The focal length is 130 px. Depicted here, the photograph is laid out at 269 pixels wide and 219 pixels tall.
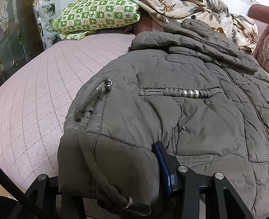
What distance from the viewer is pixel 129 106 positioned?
0.396 ft

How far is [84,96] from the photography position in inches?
4.15

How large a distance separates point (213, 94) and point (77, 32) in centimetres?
76.6

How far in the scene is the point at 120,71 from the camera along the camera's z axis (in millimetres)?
177

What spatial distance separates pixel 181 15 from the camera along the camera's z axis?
503 mm

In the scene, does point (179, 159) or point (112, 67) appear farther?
point (112, 67)

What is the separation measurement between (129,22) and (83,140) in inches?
25.50

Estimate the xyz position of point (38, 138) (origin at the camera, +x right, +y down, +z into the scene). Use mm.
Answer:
(-135, 40, 136)

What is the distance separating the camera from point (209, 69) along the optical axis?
0.736 ft

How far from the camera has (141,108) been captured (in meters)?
0.133

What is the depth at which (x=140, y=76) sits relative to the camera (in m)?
0.181

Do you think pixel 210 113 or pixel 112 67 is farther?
pixel 112 67

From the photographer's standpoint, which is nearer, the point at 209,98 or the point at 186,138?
the point at 186,138

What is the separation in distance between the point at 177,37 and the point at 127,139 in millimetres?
296

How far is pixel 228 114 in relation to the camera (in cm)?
12.9

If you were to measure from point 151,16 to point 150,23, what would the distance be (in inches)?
1.94

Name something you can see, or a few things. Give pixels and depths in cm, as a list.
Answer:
- grey-brown quilted puffer jacket (203, 119): 12.8 cm
- pink quilted bed (28, 102): 18.9 cm

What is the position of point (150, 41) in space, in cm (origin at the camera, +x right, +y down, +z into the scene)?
(4.2, -16.8, 28.3)
